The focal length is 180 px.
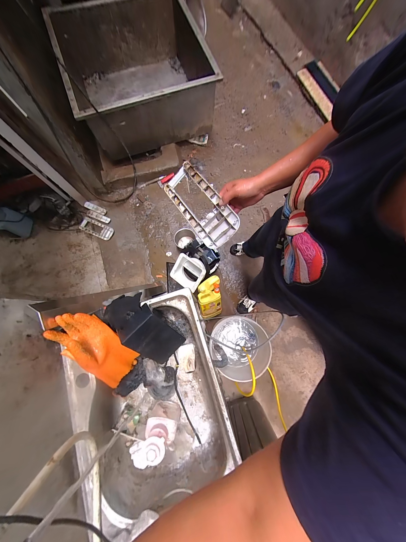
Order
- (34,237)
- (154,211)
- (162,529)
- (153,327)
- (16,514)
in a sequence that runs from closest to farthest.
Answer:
(162,529) → (16,514) → (153,327) → (154,211) → (34,237)

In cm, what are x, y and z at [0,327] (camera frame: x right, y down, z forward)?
(-47.9, 13.4, 43.2)

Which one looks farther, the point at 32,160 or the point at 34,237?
the point at 34,237

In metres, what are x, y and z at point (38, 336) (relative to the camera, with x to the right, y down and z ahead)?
(-0.466, 0.186, 0.517)

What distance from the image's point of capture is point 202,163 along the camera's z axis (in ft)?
5.69

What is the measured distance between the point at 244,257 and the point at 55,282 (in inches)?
62.45

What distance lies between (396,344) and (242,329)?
98.7cm

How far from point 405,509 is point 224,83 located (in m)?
2.56

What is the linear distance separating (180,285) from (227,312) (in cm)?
38.8

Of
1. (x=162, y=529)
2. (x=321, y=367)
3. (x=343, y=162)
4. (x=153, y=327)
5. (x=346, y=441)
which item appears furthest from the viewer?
(x=321, y=367)

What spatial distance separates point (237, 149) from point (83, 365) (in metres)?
2.07

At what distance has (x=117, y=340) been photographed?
1.939 feet

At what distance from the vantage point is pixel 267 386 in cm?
120.1

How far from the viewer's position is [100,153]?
1605 millimetres

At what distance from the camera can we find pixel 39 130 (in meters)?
1.09

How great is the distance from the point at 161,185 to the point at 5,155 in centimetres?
108.2

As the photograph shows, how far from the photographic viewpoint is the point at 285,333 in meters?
1.26

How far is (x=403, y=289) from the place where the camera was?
163 millimetres

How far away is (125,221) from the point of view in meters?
1.52

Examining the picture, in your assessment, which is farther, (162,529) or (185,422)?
(185,422)

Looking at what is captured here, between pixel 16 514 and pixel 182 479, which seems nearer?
pixel 16 514

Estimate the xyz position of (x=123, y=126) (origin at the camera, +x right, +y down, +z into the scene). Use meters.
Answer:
(-0.648, -1.179, 1.495)

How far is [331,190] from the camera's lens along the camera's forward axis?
229 mm
